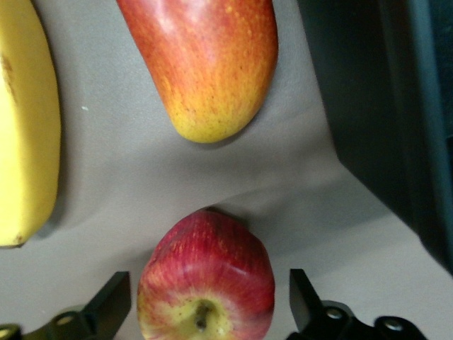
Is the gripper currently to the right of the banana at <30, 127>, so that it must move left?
yep
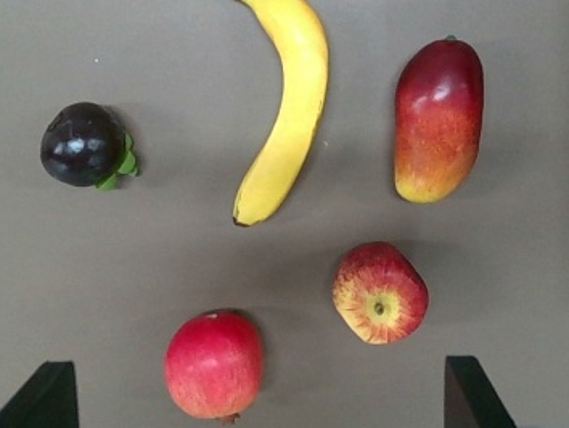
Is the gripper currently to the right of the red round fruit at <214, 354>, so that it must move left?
yep
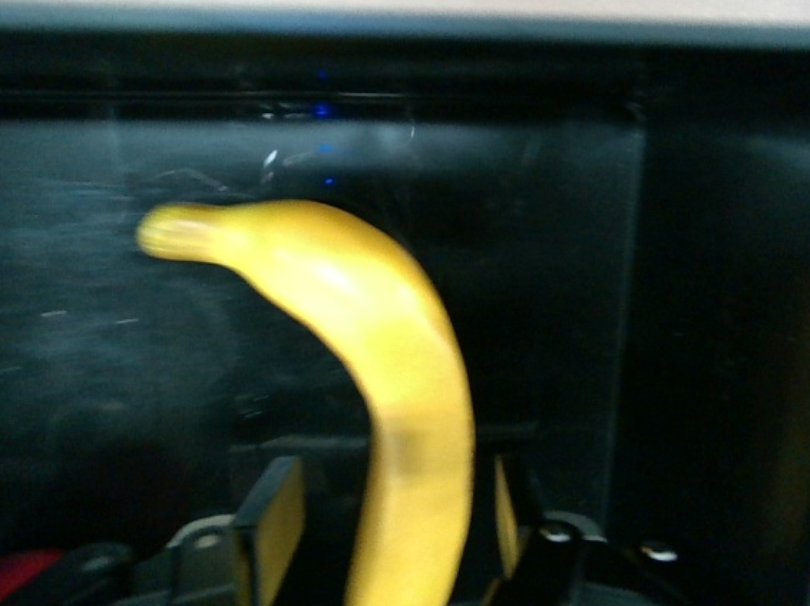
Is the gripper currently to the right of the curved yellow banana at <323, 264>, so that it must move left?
yep
